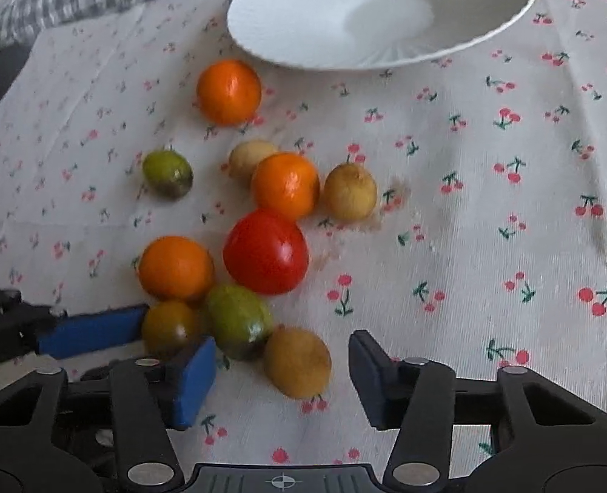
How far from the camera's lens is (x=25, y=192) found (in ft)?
1.07

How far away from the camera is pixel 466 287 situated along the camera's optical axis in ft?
0.59

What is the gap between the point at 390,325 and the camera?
0.601 feet

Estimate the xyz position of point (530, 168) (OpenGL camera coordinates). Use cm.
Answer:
(11.2, 3.8, -20.1)

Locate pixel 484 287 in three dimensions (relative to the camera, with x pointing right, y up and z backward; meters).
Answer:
(0.075, -0.017, -0.178)

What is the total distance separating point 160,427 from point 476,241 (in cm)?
16.0

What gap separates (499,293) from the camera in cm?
17.5

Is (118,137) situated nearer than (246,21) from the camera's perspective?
No

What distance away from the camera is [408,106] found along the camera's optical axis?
0.25 metres

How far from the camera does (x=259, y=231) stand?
196 mm

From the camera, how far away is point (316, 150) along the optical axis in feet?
0.82

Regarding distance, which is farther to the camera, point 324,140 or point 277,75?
point 277,75

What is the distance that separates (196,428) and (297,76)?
0.22 meters

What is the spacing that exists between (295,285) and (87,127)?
0.26 m

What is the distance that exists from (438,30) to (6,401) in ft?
0.97

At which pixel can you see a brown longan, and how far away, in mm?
(298,361), 170 mm

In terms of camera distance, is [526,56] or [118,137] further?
[118,137]

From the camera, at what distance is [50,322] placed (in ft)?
0.56
